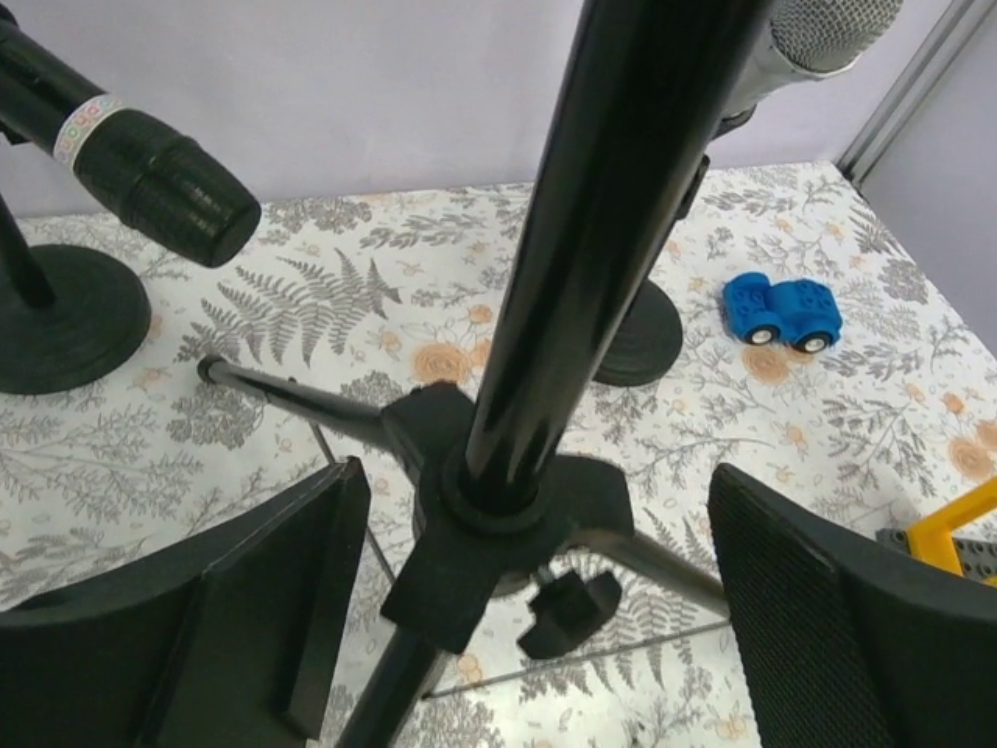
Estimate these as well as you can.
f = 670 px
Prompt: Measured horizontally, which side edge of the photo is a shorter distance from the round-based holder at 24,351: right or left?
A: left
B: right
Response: A: left

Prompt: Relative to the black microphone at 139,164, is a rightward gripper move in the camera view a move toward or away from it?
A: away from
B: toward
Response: A: away from

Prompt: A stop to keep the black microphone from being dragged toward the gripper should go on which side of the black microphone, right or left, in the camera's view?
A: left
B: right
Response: B: right

